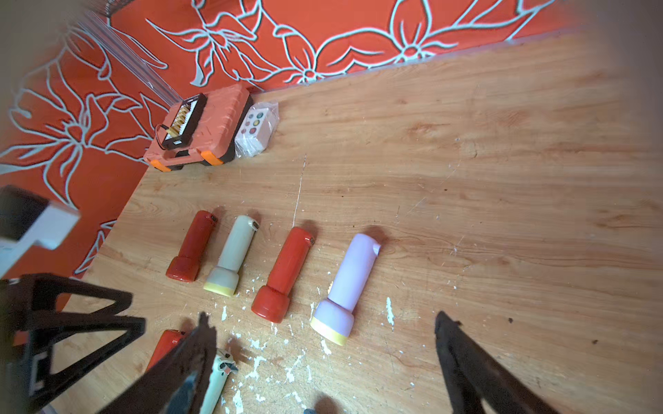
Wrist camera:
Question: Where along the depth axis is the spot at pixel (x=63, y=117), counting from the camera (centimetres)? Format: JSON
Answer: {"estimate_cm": 57.1}

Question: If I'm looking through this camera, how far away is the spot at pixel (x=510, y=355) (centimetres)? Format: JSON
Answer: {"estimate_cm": 22.3}

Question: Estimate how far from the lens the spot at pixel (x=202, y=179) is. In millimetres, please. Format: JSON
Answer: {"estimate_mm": 554}

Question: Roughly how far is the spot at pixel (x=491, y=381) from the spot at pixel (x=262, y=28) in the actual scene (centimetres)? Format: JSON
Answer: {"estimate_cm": 63.5}

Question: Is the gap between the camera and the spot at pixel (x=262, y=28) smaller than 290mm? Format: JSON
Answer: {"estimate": false}

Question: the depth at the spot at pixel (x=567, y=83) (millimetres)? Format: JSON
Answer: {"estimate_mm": 315}

